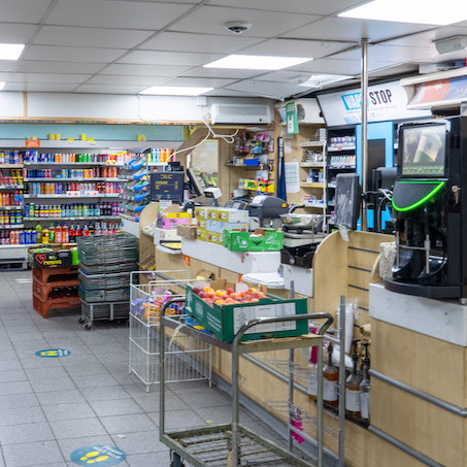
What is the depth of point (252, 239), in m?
4.251
